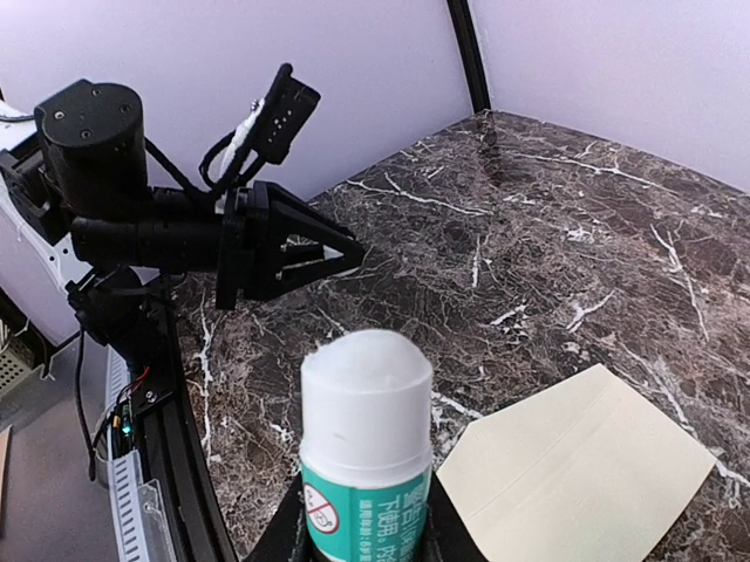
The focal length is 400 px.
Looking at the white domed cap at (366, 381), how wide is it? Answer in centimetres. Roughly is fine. That'd be about 2 cm.
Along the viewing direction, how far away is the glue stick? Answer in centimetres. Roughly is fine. That's 6 cm.
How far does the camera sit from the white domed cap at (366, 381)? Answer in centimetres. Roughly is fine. It's about 6 cm away.
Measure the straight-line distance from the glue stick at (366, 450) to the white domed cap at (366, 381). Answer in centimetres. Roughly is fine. My estimate is 1 cm.
